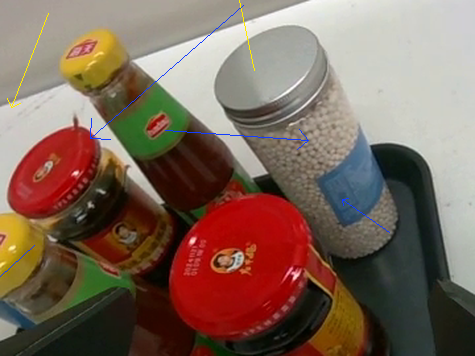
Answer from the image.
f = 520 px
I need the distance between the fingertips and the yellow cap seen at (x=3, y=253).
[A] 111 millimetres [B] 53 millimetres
A
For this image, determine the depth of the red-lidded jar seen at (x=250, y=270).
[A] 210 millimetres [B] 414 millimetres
A
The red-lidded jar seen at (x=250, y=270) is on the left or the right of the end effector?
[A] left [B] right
A
